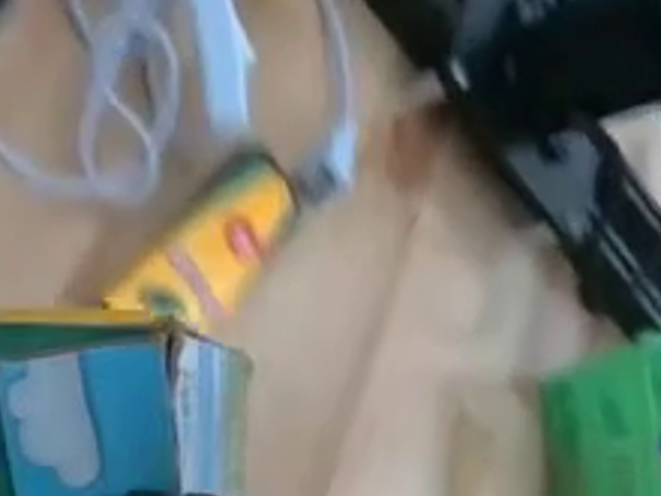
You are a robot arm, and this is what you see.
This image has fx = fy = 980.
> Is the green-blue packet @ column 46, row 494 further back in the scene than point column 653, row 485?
no
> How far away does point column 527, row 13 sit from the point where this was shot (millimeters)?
538 millimeters
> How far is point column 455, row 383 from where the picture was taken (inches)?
18.4 inches
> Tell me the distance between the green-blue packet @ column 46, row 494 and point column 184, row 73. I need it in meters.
0.259 meters
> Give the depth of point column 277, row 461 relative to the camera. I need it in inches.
14.4 inches
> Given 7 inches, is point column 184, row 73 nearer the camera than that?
no
